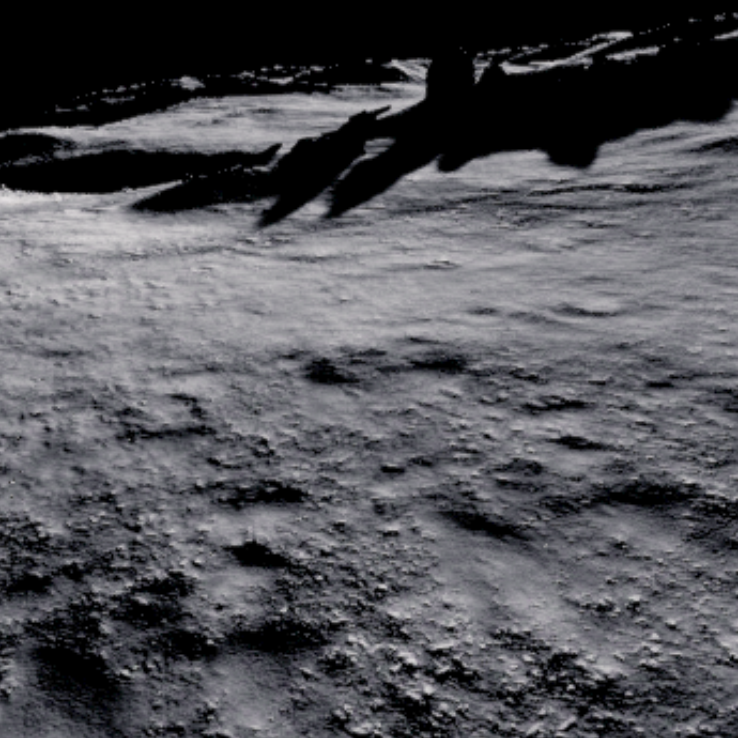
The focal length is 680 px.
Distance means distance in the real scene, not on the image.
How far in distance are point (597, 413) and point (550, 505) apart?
2.17 meters

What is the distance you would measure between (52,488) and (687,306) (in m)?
10.7

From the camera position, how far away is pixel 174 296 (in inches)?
625

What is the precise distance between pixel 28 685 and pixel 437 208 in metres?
20.6

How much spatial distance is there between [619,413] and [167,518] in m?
5.84

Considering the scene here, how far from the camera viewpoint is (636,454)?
327 inches

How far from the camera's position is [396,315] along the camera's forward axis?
1345cm

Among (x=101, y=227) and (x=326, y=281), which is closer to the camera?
(x=326, y=281)

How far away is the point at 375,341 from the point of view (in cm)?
1221

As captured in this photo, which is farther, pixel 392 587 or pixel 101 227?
pixel 101 227

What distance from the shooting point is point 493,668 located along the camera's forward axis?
5787mm

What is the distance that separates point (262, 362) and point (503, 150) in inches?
1023

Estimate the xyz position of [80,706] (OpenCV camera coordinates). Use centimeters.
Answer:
(-239, 277, 563)

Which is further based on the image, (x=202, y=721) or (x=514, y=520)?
(x=514, y=520)

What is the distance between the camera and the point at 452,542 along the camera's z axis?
23.6 feet

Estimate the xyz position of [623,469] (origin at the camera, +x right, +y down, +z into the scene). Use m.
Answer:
(2.84, 1.11, 8.04)

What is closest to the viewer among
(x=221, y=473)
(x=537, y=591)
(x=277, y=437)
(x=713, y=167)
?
(x=537, y=591)

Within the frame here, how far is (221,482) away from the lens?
8.39 meters

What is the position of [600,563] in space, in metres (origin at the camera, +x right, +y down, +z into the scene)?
(2.15, 1.82, 6.75)

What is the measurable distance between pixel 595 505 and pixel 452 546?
163 centimetres

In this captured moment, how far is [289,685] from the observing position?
572cm

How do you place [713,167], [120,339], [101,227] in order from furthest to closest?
1. [101,227]
2. [713,167]
3. [120,339]

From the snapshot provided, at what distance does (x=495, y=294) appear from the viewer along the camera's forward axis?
14218 millimetres
